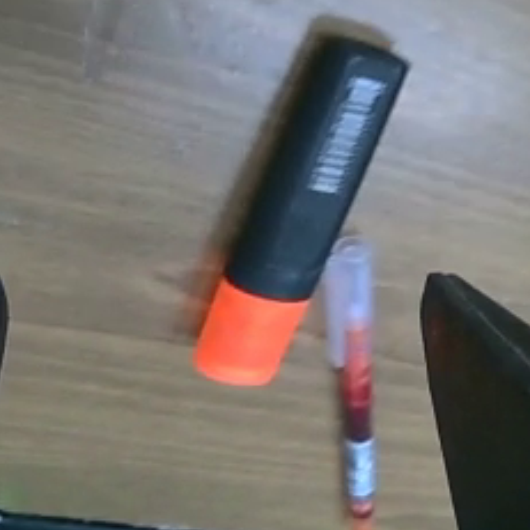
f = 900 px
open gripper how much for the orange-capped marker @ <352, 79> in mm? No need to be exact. Around 26 mm.
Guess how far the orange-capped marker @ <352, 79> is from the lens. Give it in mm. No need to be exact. Around 222 mm.
